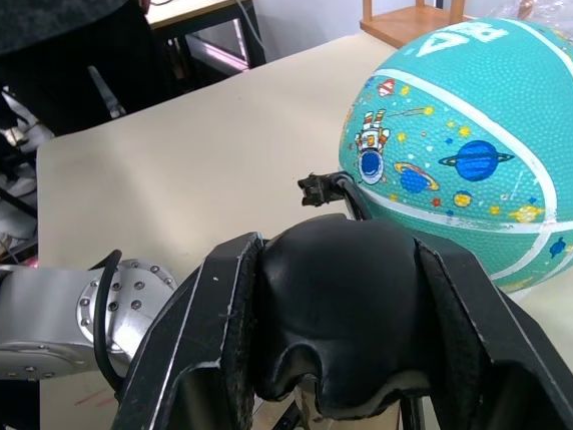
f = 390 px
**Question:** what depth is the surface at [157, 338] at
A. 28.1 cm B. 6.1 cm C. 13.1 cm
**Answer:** B. 6.1 cm

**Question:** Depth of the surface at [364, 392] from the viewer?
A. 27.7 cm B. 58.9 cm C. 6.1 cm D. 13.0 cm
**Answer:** C. 6.1 cm

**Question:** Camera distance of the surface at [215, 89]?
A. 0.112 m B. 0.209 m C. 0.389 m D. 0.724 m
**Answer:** D. 0.724 m

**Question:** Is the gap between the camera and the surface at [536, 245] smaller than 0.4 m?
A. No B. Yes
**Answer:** B. Yes

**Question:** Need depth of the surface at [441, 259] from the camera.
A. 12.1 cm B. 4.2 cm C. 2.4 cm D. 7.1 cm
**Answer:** D. 7.1 cm

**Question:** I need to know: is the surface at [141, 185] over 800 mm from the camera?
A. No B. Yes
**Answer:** A. No

